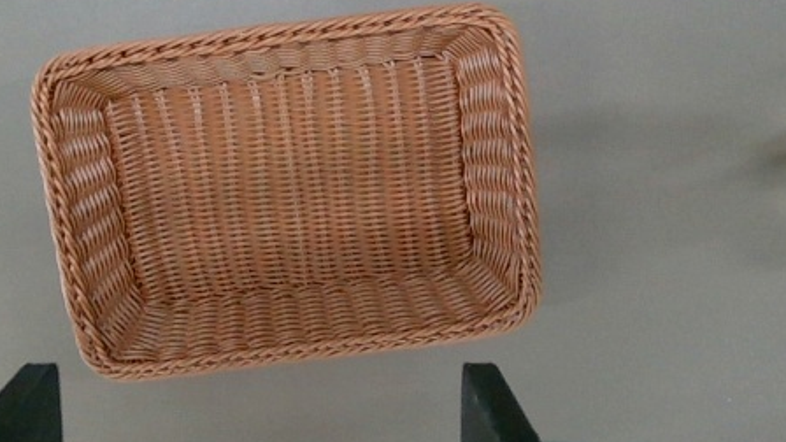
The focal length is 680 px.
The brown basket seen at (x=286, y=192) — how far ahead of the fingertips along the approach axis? Approximately 37.3 centimetres.
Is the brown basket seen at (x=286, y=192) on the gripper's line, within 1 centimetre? Nope
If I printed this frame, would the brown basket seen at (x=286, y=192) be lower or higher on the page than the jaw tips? Higher.
